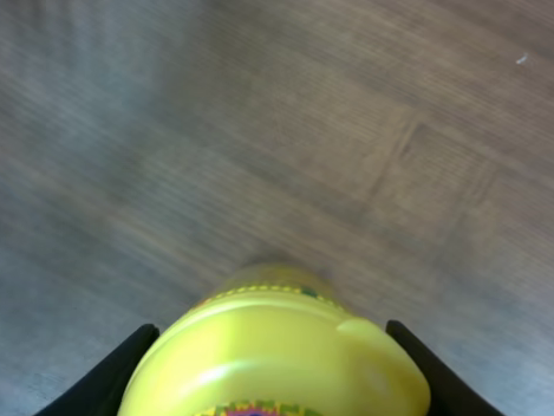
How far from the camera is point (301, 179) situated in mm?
152

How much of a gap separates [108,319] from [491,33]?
193 mm

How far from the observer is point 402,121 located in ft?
0.51

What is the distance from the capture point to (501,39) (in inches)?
6.25

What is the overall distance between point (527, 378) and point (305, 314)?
0.14 m

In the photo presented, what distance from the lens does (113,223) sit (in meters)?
0.15

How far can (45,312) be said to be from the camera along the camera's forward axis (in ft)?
0.48

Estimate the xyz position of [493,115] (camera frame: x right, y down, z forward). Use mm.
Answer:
(89, -38, 157)

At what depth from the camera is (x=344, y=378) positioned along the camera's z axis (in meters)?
0.06

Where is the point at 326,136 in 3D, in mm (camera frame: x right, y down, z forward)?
(20, -29, 154)

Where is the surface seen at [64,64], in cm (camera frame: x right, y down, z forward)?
(-8.5, -5.7, 15.1)

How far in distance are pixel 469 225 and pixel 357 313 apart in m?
0.06

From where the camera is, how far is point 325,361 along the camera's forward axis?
6.2 cm

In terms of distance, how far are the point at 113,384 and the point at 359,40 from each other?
0.484 feet

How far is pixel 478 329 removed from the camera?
15.2 centimetres

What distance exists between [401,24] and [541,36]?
0.196 feet

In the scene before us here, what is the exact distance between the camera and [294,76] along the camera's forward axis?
0.15m

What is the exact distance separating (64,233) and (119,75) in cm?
6.6
